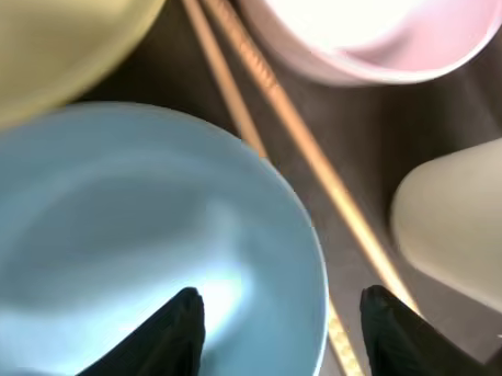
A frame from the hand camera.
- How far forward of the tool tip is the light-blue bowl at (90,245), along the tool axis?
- The light-blue bowl at (90,245) is 37 mm ahead.
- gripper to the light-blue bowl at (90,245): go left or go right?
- left
